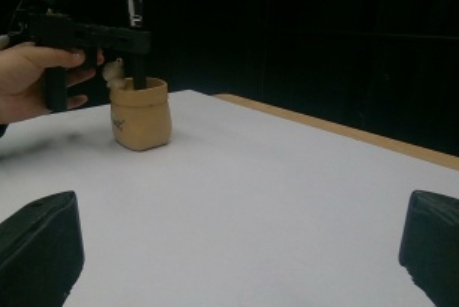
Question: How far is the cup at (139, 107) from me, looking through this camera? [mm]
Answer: Roughly 387 mm.

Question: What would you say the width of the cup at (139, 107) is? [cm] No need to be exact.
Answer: Roughly 7 cm.

